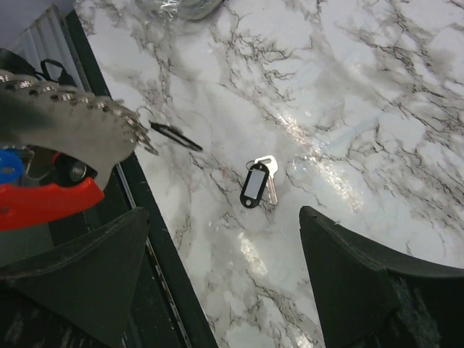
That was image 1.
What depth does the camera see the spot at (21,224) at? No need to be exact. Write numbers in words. seventeen centimetres
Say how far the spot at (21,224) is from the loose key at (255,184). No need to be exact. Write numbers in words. twenty centimetres
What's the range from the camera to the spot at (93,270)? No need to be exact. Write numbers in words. nine centimetres
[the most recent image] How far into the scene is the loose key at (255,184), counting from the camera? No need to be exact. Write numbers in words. thirty centimetres
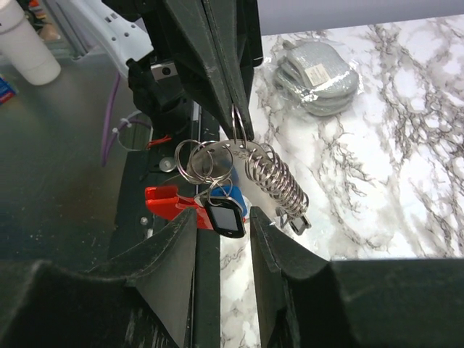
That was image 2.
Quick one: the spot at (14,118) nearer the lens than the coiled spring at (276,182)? no
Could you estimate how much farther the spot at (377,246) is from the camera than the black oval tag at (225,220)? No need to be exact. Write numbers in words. twenty-three centimetres
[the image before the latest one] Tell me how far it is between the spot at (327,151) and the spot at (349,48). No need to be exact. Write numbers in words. twelve centimetres
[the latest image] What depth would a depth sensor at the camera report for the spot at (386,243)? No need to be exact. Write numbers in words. thirty-eight centimetres
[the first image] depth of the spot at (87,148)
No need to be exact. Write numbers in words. seventeen centimetres
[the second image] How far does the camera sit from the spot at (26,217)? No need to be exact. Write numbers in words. forty-five centimetres
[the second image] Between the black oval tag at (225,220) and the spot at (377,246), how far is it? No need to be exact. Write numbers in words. thirty-one centimetres
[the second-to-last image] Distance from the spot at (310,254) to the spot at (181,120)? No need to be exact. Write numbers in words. twenty-eight centimetres
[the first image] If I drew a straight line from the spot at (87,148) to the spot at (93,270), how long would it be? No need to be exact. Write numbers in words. ten centimetres
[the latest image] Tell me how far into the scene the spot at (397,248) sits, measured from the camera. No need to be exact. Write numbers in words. thirty-seven centimetres
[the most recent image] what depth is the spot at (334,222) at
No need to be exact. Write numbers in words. forty centimetres
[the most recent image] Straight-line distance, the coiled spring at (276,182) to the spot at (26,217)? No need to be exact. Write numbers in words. forty-seven centimetres
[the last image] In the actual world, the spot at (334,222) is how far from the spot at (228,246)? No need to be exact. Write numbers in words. fifteen centimetres
